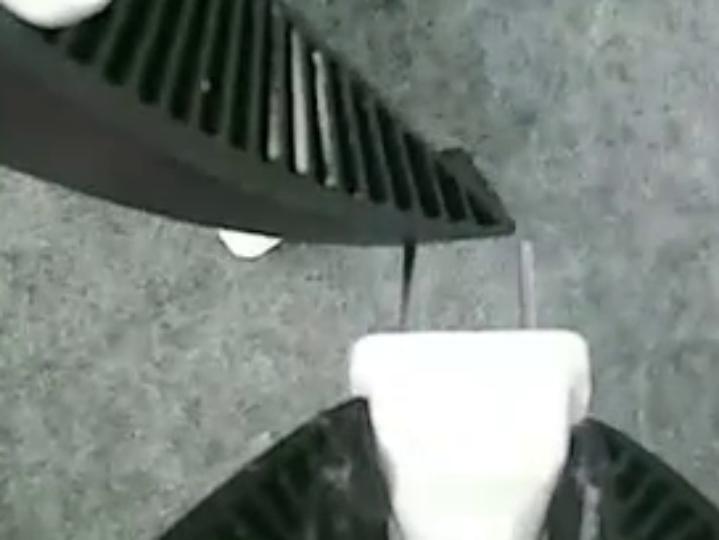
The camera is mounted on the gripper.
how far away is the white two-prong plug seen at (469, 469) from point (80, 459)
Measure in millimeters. 135 mm.
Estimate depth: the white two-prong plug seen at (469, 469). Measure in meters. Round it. 0.11 m.
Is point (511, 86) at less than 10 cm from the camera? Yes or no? No.
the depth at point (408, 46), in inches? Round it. 9 in.
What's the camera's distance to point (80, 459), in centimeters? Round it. 23 cm.
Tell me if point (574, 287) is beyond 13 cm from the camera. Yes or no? Yes.
